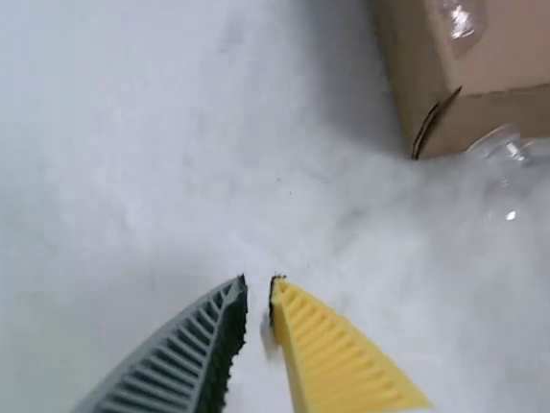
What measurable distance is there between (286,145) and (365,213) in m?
0.044

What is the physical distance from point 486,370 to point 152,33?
20.2 cm

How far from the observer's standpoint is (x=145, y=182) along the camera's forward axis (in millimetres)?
188

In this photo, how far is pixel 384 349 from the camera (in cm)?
15.9

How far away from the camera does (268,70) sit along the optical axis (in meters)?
0.195

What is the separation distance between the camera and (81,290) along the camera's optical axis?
17.9 centimetres

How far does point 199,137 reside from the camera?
0.624ft

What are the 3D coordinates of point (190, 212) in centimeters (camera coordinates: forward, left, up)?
(18.2, 3.5, -0.3)

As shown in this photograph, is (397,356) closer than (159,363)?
No

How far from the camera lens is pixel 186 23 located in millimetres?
208

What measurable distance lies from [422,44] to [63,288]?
167 mm

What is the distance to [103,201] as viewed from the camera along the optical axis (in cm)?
18.8

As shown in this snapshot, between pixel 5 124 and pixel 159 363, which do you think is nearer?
pixel 159 363

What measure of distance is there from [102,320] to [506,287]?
6.16 inches

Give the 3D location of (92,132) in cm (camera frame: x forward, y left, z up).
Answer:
(19.8, 8.3, 3.4)

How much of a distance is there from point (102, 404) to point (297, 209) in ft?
0.364

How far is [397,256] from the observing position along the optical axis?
0.548 ft

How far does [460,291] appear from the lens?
16.1 centimetres

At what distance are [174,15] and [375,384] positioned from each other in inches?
7.46

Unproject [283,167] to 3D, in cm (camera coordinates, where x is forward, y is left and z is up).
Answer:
(18.2, -0.4, 1.6)
